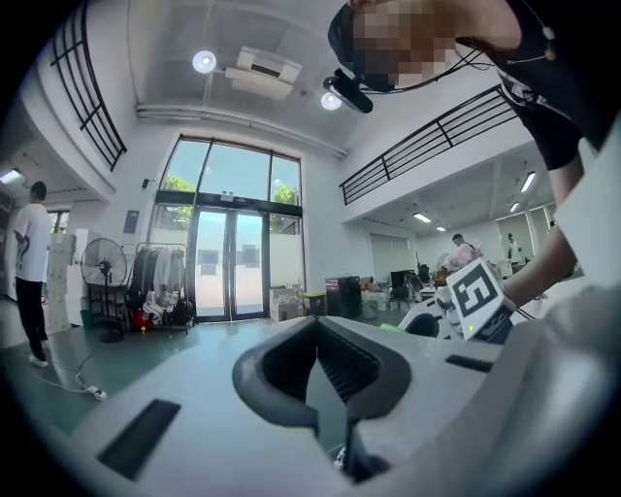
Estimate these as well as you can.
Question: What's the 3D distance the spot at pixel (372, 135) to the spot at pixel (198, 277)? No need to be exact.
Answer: 18 feet

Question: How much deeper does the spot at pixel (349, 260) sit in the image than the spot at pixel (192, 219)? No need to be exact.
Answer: 5 feet

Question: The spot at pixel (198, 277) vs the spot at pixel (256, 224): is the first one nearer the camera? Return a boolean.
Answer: true

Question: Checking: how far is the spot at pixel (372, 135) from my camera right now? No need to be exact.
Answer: 11 feet

